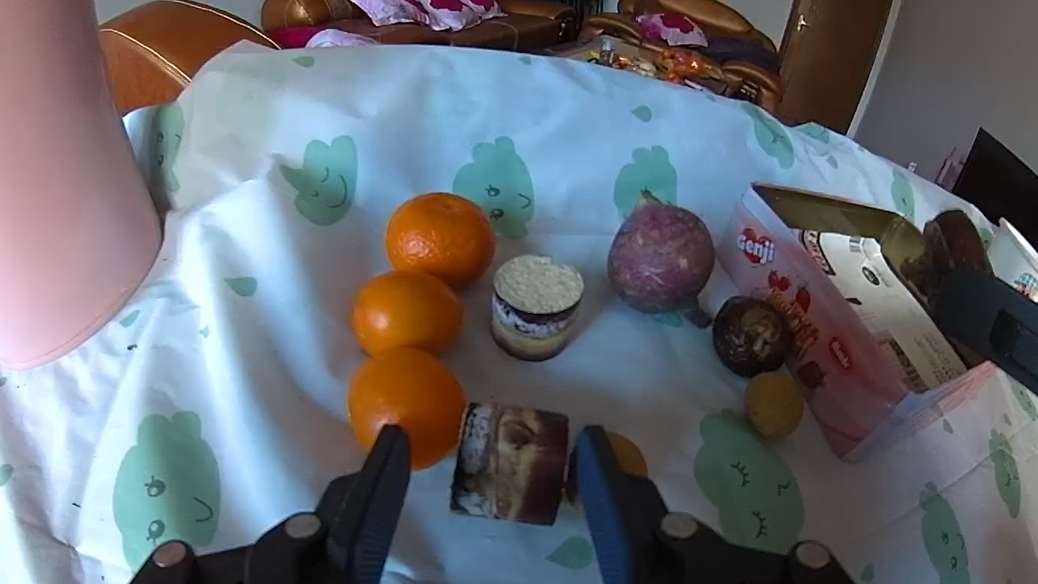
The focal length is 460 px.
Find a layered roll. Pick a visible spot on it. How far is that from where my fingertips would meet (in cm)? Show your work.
Where the fingertips would meet: pixel (491, 442), depth: about 13.1 cm
Layered roll: pixel (509, 464), depth: about 11.5 cm
Ahead = object depth - fingertip depth = 11.5 - 13.1 = -1.6 cm
Right of the fingertips: about 0.5 cm
Down from the fingertips: about 0.2 cm
Total distance = sqrt(ahead^2 + right^2 + down^2) = sqrt((-1.6)^2 + 0.5^2 + 0.2^2) = 1.7 cm
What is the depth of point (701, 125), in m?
0.26
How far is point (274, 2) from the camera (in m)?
1.77
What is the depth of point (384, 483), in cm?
9.1
